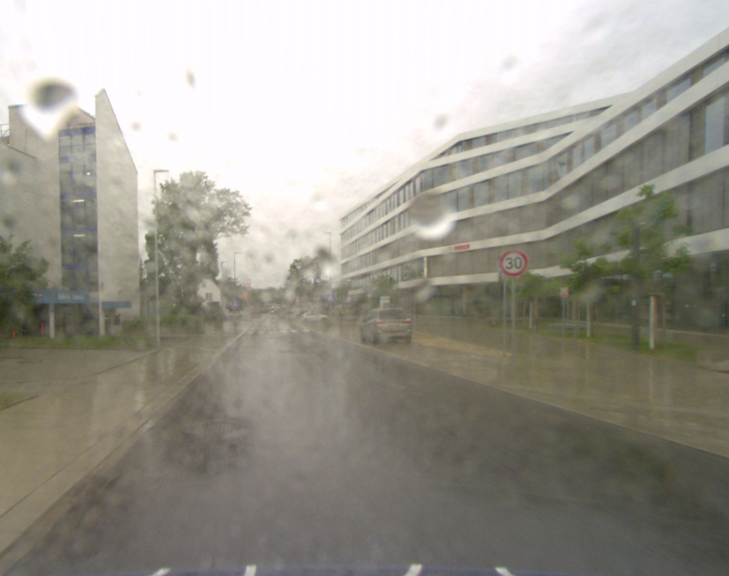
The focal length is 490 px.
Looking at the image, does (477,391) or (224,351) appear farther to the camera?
(224,351)

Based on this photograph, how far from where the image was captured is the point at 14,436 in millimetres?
5506

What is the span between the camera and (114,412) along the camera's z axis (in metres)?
7.53

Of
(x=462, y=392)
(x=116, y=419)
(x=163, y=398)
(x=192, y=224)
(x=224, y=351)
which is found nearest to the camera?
(x=116, y=419)

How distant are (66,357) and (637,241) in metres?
20.9

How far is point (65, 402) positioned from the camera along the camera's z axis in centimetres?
794

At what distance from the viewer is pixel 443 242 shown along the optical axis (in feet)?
241

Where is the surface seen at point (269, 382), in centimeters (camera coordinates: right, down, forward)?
(-243, 235, 1183)

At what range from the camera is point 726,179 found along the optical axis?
101 ft

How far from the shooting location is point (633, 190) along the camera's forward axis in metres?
41.0

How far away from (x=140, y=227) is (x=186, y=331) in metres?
19.2

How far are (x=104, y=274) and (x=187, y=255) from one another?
8.27 m

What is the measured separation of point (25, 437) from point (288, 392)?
18.5ft

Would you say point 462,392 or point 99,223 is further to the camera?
point 99,223

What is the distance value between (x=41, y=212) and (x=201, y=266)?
14680mm

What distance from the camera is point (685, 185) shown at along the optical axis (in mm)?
33714

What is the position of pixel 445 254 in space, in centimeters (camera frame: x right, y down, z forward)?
(1007, -436, 7216)

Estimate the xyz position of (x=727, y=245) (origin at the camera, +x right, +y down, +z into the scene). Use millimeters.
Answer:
(17565, -1943, 29931)

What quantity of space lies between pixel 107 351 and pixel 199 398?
13.2m

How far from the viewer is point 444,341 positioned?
2756 cm

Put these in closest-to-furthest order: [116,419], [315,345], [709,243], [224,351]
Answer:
[116,419] → [224,351] → [709,243] → [315,345]

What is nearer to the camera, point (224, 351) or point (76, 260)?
point (224, 351)

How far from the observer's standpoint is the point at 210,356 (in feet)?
60.1
